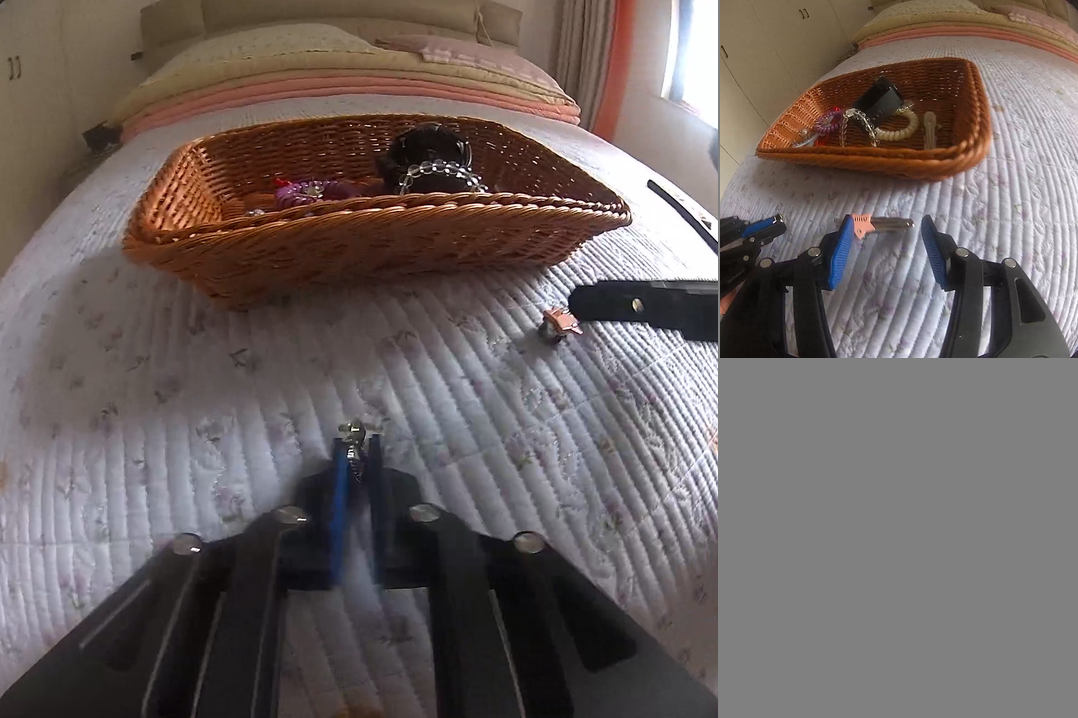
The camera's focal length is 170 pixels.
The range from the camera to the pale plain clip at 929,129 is 0.167m.
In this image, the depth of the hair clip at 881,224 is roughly 0.138m.
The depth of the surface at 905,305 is 0.099m.
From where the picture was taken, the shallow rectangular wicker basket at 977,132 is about 0.090m away.
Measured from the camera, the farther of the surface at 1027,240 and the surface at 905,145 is the surface at 905,145.
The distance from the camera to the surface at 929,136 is 0.164m.
